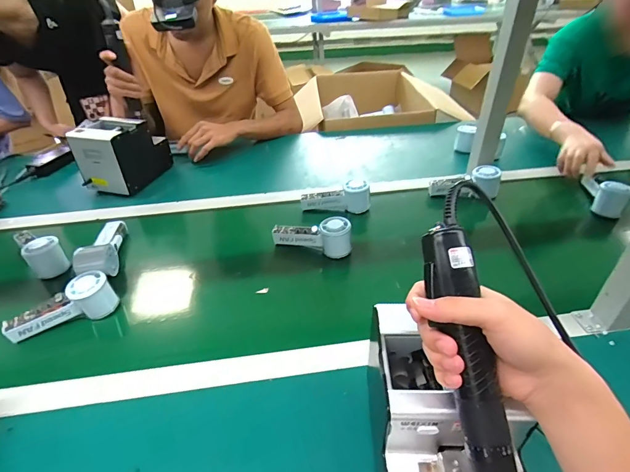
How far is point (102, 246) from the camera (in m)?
0.668
